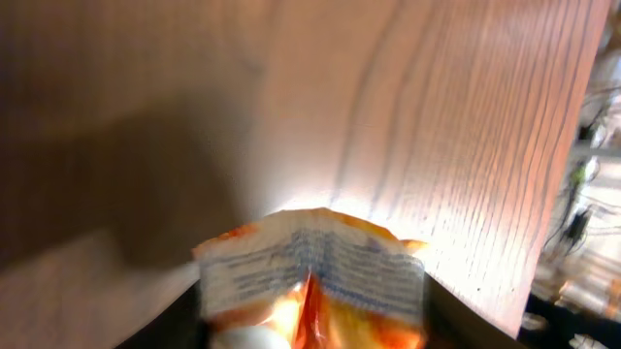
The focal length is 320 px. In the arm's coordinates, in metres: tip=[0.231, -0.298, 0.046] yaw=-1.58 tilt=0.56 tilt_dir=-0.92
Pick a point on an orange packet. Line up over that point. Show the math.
Orange packet: pixel (315, 276)
Where the gripper would land: (307, 288)
Error right in the image ≈ -0.008 m (measured parallel to the ground, though from here the point appears right of the landing spot)
Error up in the image ≈ 0.014 m
Image right, in the arm's axes = (cos(yaw), sin(yaw)) = (cos(-1.58), sin(-1.58)) = (-0.009, -1.000)
Image up, in the arm's axes = (-sin(yaw), cos(yaw)) = (1.000, -0.009)
Move = error right · image right + error up · image up = -0.008 · (-0.009, -1.000) + 0.014 · (1.000, -0.009) = (0.014, 0.008) m
Goal = tip + move = (0.231, -0.298) + (0.014, 0.008) = (0.245, -0.290) m
Length of the move = √(0.014² + 0.008²) = 0.016 m
Lined up before moving (within 0.02 m)? 0.016 < 0.02, so yes
